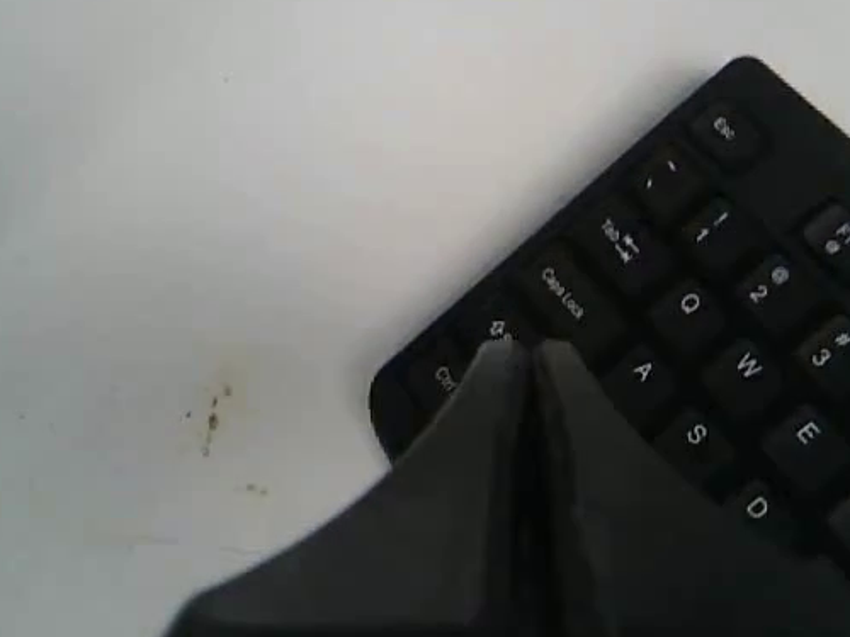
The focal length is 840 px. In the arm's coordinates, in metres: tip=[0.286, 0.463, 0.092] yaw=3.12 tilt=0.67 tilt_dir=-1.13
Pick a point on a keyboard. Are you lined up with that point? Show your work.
Keyboard: pixel (803, 338)
Where the gripper would land if lowered straight down: (646, 434)
Offset right in the picture ≈ 0.040 m
Offset up in the picture ≈ 0.022 m
Picture right, in the arm's axes = (cos(yaw), sin(yaw)) = (cos(3.12), sin(3.12)) = (-1.000, 0.022)
Picture up, in the arm's axes = (-sin(yaw), cos(yaw)) = (-0.022, -1.000)
Move = offset right * picture right + offset up * picture up = 0.040 * (-1.000, 0.022) + 0.022 * (-0.022, -1.000) = (-0.040, -0.021) m
Target = tip + move = (0.286, 0.463) + (-0.040, -0.021) = (0.246, 0.442) m
Length of the move = sqrt((-0.040)^2 + (-0.021)^2) = 0.045 m
Lined up (within 0.02 m)? 0.045 >= 0.02, so no
